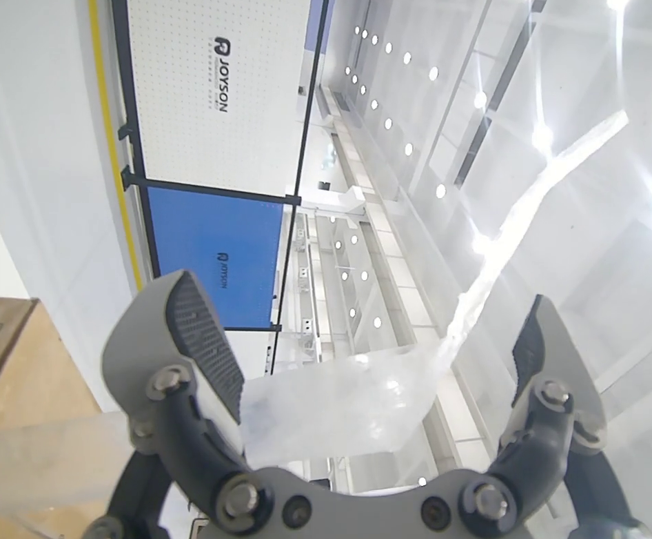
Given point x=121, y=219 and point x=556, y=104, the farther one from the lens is point x=556, y=104.
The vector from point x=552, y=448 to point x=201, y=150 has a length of 2.50m.
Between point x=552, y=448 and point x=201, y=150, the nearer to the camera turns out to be point x=552, y=448.
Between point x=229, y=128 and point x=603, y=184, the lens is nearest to point x=229, y=128.
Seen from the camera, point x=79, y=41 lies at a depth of 1.64m.
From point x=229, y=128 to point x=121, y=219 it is 0.98m.
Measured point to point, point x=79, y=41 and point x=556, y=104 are 4.91m apart.
